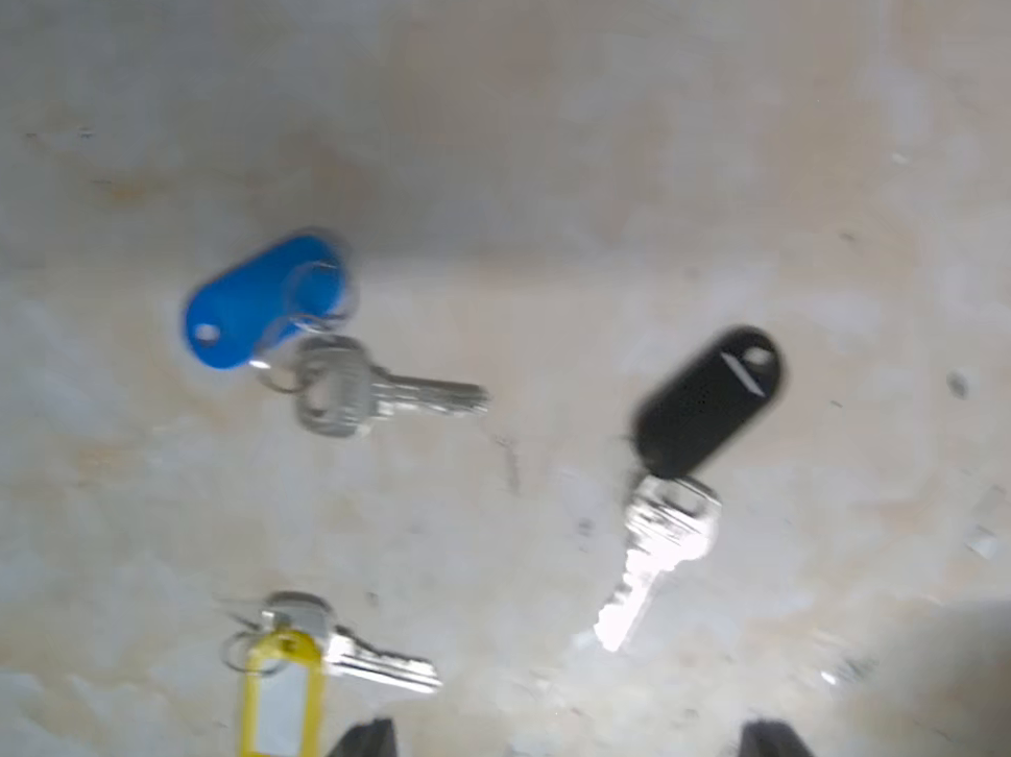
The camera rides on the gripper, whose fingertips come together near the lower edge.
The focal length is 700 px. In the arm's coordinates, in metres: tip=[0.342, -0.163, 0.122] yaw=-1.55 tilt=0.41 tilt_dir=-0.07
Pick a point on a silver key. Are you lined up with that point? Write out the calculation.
Silver key: at (671, 508)
Where the gripper would land: (578, 523)
Offset right in the picture: about 0.027 m
Offset up in the picture: about 0.003 m
Picture right, in the arm's axes = (cos(yaw), sin(yaw)) = (cos(-1.55), sin(-1.55)) = (0.021, -1.000)
Picture up, in the arm's axes = (-sin(yaw), cos(yaw)) = (1.000, 0.021)
Move = offset right * picture right + offset up * picture up = 0.027 * (0.021, -1.000) + 0.003 * (1.000, 0.021) = (0.004, -0.027) m
New position = tip + move = (0.342, -0.163) + (0.004, -0.027) = (0.346, -0.190) m
Length of the move = sqrt(0.004^2 + (-0.027)^2) = 0.027 m
Lined up (within 0.02 m)? 0.027 >= 0.02, so no
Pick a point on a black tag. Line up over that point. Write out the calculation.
Black tag: at (720, 391)
Where the gripper would land: (578, 523)
Offset right in the picture: about 0.040 m
Offset up in the picture: about 0.035 m
Picture right, in the arm's axes = (cos(yaw), sin(yaw)) = (cos(-1.55), sin(-1.55)) = (0.021, -1.000)
Picture up, in the arm's axes = (-sin(yaw), cos(yaw)) = (1.000, 0.021)
Move = offset right * picture right + offset up * picture up = 0.040 * (0.021, -1.000) + 0.035 * (1.000, 0.021) = (0.036, -0.039) m
New position = tip + move = (0.342, -0.163) + (0.036, -0.039) = (0.378, -0.202) m
Length of the move = sqrt(0.036^2 + (-0.039)^2) = 0.053 m
Lined up already (within 0.02 m)? 0.053 >= 0.02, so no
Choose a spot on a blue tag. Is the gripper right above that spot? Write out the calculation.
Blue tag: at (295, 277)
Where the gripper would land: (578, 523)
Offset right in the picture: about -0.077 m
Offset up in the picture: about 0.067 m
Picture right, in the arm's axes = (cos(yaw), sin(yaw)) = (cos(-1.55), sin(-1.55)) = (0.021, -1.000)
Picture up, in the arm's axes = (-sin(yaw), cos(yaw)) = (1.000, 0.021)
Move = offset right * picture right + offset up * picture up = -0.077 * (0.021, -1.000) + 0.067 * (1.000, 0.021) = (0.065, 0.078) m
New position = tip + move = (0.342, -0.163) + (0.065, 0.078) = (0.407, -0.085) m
Length of the move = sqrt(0.065^2 + 0.078^2) = 0.102 m
Lined up (within 0.02 m)? 0.102 >= 0.02, so no
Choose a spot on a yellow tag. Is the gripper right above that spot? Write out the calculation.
Yellow tag: at (282, 664)
Where the gripper would land: (578, 523)
Offset right in the picture: about -0.086 m
Offset up in the picture: about -0.038 m
Picture right, in the arm's axes = (cos(yaw), sin(yaw)) = (cos(-1.55), sin(-1.55)) = (0.021, -1.000)
Picture up, in the arm's axes = (-sin(yaw), cos(yaw)) = (1.000, 0.021)
Move = offset right * picture right + offset up * picture up = -0.086 * (0.021, -1.000) + (-0.038) * (1.000, 0.021) = (-0.040, 0.085) m
New position = tip + move = (0.342, -0.163) + (-0.040, 0.085) = (0.302, -0.078) m
Length of the move = sqrt((-0.040)^2 + 0.085^2) = 0.094 m
Lined up (within 0.02 m)? 0.094 >= 0.02, so no
